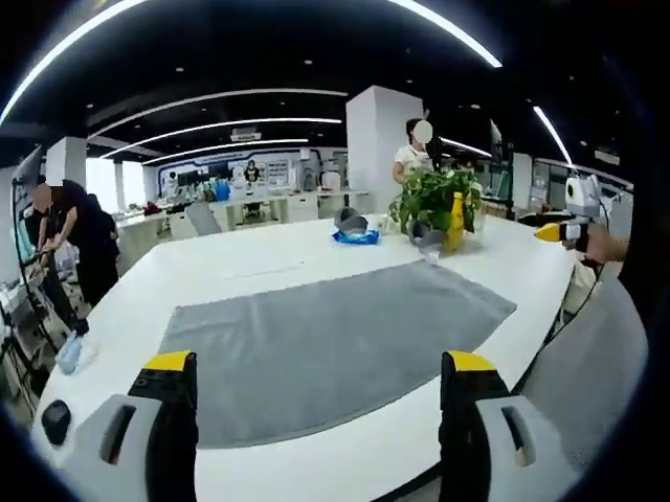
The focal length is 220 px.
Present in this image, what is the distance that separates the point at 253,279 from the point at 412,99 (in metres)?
4.104

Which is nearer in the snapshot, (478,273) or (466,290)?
(466,290)

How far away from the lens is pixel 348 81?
9.523 ft

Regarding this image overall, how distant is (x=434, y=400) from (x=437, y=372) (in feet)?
0.154

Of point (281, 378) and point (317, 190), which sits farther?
point (317, 190)

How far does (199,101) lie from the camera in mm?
2947

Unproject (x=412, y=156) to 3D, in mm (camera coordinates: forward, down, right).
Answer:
(1681, -848, 744)

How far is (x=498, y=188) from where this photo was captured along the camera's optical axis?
1.458 metres

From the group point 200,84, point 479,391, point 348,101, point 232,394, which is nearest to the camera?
point 479,391

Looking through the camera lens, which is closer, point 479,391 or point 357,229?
point 479,391

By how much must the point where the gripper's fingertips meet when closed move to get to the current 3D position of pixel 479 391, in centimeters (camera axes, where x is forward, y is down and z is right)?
(-6.2, 0.7, 6.7)

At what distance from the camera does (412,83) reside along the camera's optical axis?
2.611 m

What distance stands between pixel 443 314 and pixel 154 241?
3253 millimetres

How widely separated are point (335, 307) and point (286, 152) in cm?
610.9

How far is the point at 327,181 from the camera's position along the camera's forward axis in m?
3.486

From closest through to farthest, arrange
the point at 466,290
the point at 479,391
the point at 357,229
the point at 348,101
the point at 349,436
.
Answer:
the point at 479,391 → the point at 349,436 → the point at 466,290 → the point at 357,229 → the point at 348,101

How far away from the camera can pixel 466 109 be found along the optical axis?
117.88 inches

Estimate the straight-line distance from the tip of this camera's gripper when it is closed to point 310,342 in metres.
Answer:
0.231

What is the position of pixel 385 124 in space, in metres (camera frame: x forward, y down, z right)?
(3.070, -2.104, 0.955)

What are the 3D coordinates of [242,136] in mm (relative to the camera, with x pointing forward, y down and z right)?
(5264, -3309, -2375)

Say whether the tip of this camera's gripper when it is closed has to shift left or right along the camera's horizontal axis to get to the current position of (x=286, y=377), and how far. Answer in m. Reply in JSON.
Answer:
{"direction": "left", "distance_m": 0.054}

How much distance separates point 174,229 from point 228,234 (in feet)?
6.693

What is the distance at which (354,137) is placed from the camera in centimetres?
371.9

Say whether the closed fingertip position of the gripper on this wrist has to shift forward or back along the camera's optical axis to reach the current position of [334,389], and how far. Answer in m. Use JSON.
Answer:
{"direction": "forward", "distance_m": 0.122}

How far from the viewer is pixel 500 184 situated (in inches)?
56.61

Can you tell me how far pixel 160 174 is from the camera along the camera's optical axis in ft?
16.056

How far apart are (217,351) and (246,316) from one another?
0.109 meters
